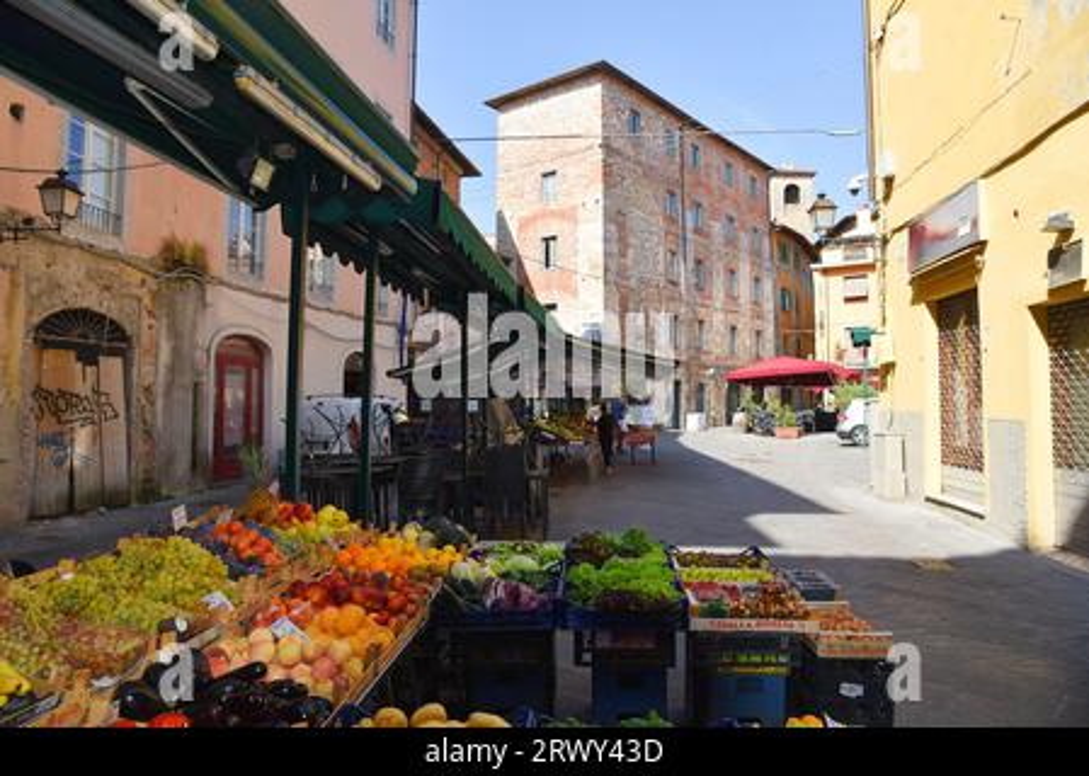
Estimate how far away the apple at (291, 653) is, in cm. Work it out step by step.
Endpoints: (290, 635), (289, 667)
Actual size ≈ 13.6 cm
Apparent size = sqrt((290 - 289)^2 + (667 - 635)^2) = 32 px
Focal length ≈ 700 px
Distance from the camera = focal length * actual size / apparent size = 700 * 13.6 / 32 = 297.5 cm
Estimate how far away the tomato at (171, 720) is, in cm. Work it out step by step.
Endpoints: (148, 723), (190, 723)
Actual size ≈ 13.9 cm
Apparent size = 190 - 148 = 42 px
Distance from the camera = focal length * actual size / apparent size = 700 * 13.9 / 42 = 231.7 cm
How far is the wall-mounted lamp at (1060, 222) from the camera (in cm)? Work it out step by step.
Endpoints: (1042, 226), (1074, 226)
Actual size ≈ 32.5 cm
Apparent size = 1074 - 1042 = 32 px
Distance from the camera = focal length * actual size / apparent size = 700 * 32.5 / 32 = 710.9 cm
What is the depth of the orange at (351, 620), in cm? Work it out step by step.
Endpoints: (349, 604), (349, 636)
Actual size ≈ 15.6 cm
Apparent size = 636 - 604 = 32 px
Distance from the camera = focal length * actual size / apparent size = 700 * 15.6 / 32 = 341.2 cm
